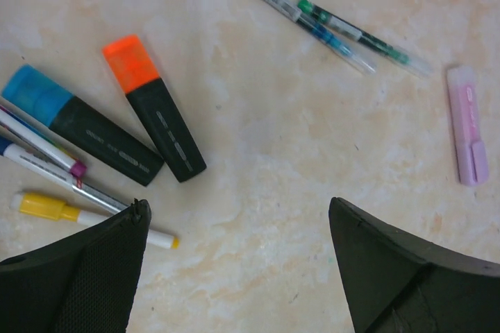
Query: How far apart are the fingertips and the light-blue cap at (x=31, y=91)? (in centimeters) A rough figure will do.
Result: 15
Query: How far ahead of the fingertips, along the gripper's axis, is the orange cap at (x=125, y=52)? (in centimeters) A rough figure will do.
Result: 10
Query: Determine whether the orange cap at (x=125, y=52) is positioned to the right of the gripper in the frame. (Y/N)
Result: N.
